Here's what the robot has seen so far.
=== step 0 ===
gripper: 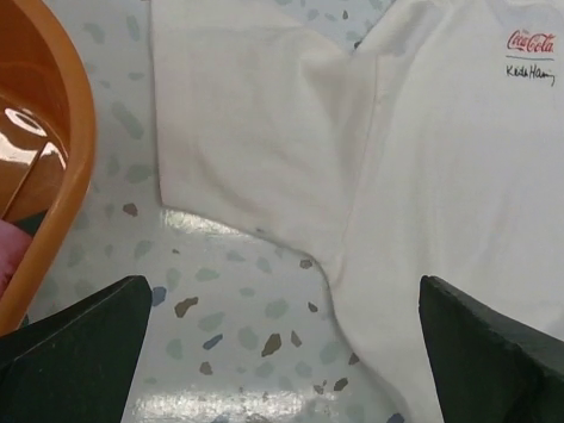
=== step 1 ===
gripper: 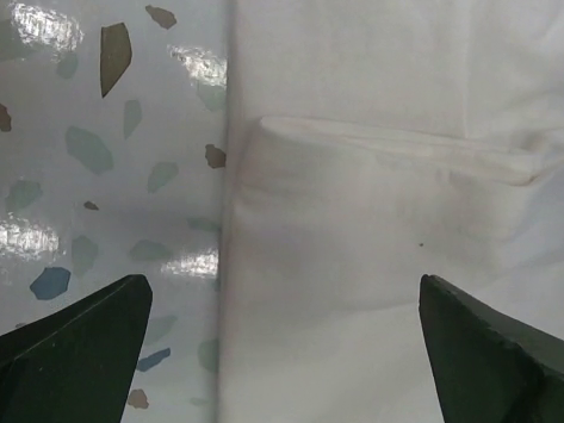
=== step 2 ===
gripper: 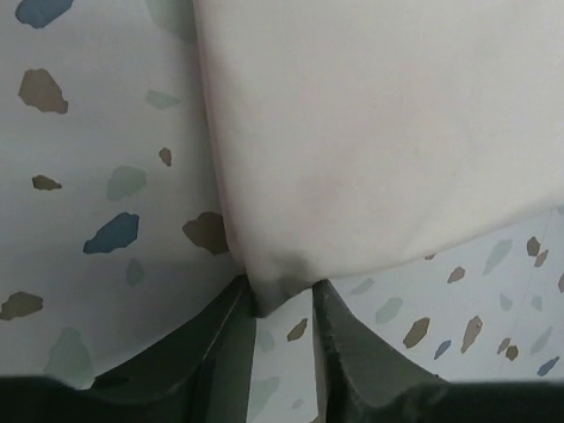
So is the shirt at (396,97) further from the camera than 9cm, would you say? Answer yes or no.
Yes.
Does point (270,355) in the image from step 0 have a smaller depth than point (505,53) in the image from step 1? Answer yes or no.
No.
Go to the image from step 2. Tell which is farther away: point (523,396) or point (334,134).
point (334,134)
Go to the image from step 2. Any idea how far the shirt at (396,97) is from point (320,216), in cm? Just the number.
4.2
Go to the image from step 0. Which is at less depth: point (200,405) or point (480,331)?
point (480,331)
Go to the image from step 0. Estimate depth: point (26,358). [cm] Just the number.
8.6
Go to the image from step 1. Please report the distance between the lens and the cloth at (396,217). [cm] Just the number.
22.0
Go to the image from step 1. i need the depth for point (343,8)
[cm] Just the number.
18.9
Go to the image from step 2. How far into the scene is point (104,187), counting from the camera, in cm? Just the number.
12.2
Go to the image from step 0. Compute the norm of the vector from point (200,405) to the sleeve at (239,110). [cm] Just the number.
22.6
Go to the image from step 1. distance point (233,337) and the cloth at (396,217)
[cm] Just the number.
9.5
